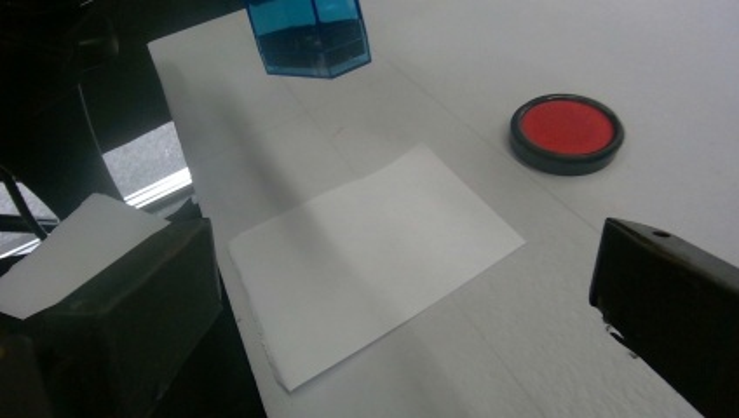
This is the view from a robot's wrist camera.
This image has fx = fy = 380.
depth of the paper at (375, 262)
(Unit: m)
0.221 m
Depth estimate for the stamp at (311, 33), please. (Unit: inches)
5.5 in
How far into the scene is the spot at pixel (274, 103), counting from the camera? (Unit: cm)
33.4 cm
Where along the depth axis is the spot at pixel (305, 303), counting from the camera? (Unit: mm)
211 mm
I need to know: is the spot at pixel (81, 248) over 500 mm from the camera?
no
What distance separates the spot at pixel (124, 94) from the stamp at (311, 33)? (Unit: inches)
49.1 in
